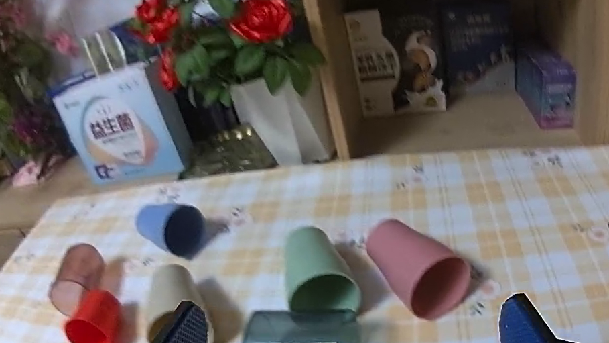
Which has more distance from the camera: the dark blue cup near <175, 229> or the pink cup near <421, 269>?
Answer:
The dark blue cup.
Check the length of the pink cup near <421, 269>. No need to be exact.
Answer:
119 mm.
Ignore everything else; how wide is the pink cup near <421, 269>? No need to be exact.
Answer:
63 mm.
Can you tell how far the beige cup near <172, 287> is from the camera? No need to be exact.
Answer:
407 mm.
